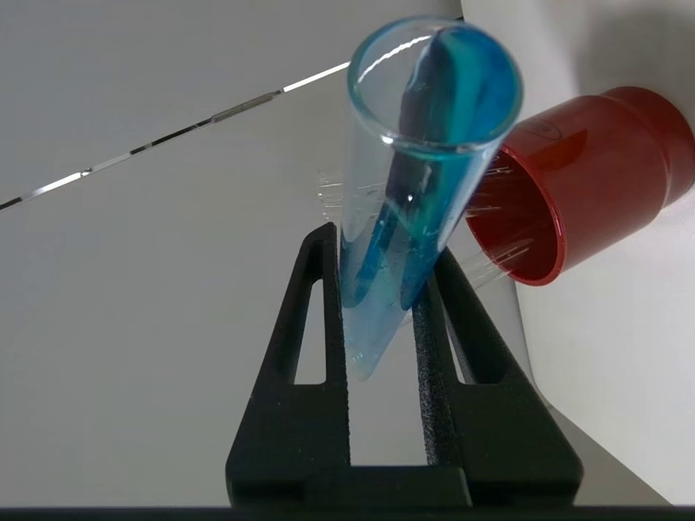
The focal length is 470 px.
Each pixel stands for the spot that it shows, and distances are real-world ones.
Distance (the spot at pixel (59,422), the spot at pixel (174,213)) ... 19 centimeters
viewer distance to the spot at pixel (692,377) ... 31 centimeters
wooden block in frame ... no
dark red cup pixel ... (588,181)
